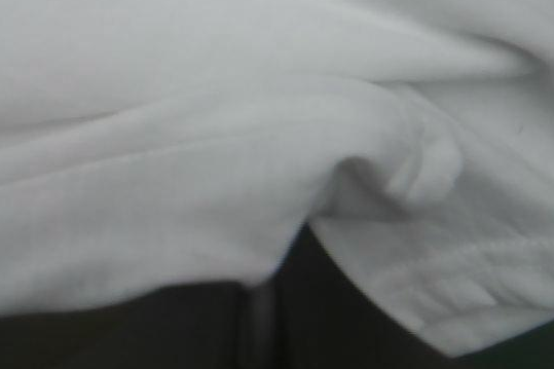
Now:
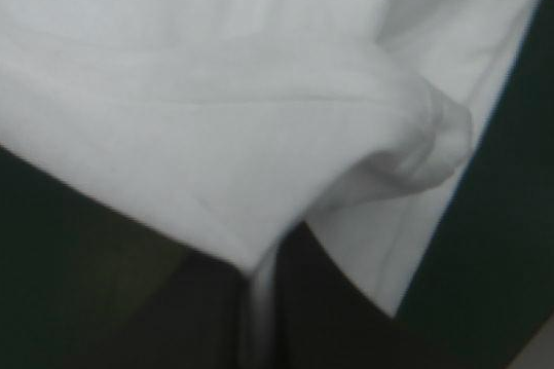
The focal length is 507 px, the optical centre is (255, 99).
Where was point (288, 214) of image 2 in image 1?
moved
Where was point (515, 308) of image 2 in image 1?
out of view
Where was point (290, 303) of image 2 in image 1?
on the gripper
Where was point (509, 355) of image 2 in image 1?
out of view
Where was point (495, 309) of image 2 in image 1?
out of view
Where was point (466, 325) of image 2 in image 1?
out of view
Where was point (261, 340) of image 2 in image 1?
on the gripper
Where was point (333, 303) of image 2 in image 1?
on the gripper
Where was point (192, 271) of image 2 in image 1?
on the gripper
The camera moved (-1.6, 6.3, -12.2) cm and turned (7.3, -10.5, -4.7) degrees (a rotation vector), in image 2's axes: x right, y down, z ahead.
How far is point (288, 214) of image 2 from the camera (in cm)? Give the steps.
Match in image 1: it moved, so can't triangulate
Depth: about 10.5 cm
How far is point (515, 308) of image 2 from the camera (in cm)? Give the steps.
Match in image 1: out of view, so can't triangulate
Depth: about 24.2 cm
